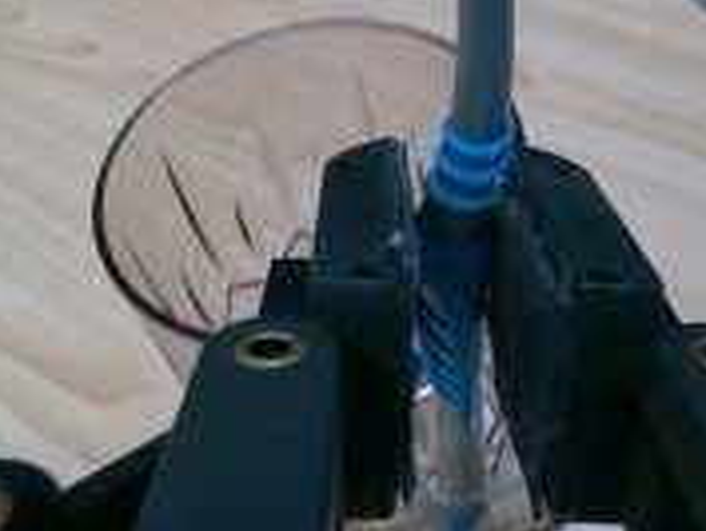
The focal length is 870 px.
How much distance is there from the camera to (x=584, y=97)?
290mm

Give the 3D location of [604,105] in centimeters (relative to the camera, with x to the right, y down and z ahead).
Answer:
(8.5, -5.4, 28.6)

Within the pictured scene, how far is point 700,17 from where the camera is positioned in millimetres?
304

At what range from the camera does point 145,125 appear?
16.8 centimetres

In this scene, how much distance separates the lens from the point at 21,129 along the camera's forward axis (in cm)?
32.6

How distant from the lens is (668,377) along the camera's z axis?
0.231 feet

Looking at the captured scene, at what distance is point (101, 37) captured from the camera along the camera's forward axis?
35.3cm

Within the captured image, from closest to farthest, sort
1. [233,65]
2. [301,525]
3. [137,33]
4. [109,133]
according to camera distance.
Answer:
[301,525] < [233,65] < [109,133] < [137,33]

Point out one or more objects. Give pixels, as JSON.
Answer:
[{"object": "clear glass mug", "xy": [233, 189]}, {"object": "grey-and-blue toothbrush", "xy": [472, 49]}]

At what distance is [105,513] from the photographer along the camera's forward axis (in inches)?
2.67

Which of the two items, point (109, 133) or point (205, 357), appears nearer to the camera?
point (205, 357)

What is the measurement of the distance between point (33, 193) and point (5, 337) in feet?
0.192

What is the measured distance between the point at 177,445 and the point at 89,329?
21.4 cm

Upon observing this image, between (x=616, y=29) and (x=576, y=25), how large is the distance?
14 mm

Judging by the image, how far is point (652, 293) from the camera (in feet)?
0.245

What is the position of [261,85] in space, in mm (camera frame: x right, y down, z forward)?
(-19, -38, 180)

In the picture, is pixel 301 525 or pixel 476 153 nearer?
pixel 301 525

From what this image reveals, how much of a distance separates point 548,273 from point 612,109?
221 millimetres
